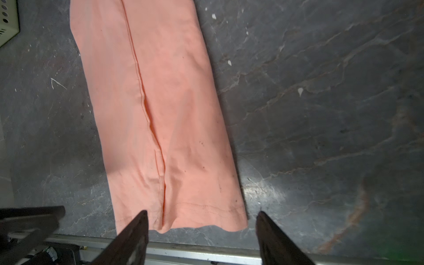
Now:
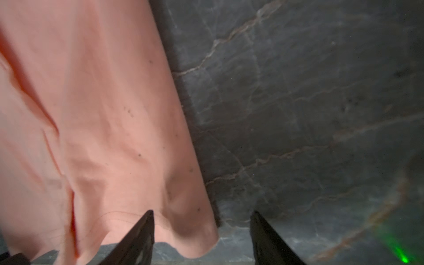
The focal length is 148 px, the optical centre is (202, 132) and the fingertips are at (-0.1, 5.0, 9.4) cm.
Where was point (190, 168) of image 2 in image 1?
[233, 175]
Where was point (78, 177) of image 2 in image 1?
[171, 176]
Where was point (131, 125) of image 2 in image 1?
[201, 151]
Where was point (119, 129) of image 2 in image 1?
[195, 152]
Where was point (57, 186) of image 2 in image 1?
[156, 182]
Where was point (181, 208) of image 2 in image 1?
[227, 198]
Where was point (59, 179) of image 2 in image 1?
[158, 178]
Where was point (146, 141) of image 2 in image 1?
[208, 160]
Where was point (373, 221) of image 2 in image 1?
[352, 221]
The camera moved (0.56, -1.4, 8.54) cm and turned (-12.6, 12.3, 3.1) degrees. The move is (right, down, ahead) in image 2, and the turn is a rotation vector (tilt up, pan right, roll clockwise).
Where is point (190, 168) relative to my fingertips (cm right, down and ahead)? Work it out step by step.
Same point in image 1: (233, 175)
Lens distortion: small, but non-square pixels can throw off triangulation
Estimated depth: about 9.3 cm
Right of the camera: about -0.8 cm
Down from the camera: about 2.1 cm
From the fingertips = (right, down, depth) - fingertips = (-0.8, 2.1, 9.3) - (-0.1, 5.0, 9.4) = (-0.7, -2.9, -0.1) cm
Is that point where the fingertips would close? no
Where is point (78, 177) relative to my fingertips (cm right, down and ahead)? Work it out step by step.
Same point in image 1: (171, 176)
Lens distortion: small
Without the rotation = (171, 176) rotated by (12.6, -12.3, -3.1) degrees = (139, 146)
Parallax in x = 139 - 78 = 61 px
Pixels from centre = 139 - 202 = -63 px
Depth = (focal length * move right - pixels from centre * move ahead) / parallax = (148 * 0.56 - (-63) * 8.54) / 61 = (82.88 - (-538.02)) / 61 = 620.9 / 61 = 10.2 cm
Right of the camera: about -8.5 cm
Down from the camera: about 2.9 cm
From the fingertips = (right, down, depth) - fingertips = (-8.5, 2.9, 10.2) - (-0.1, 5.0, 9.4) = (-8.4, -2.1, 0.8) cm
Is that point where the fingertips would close? no
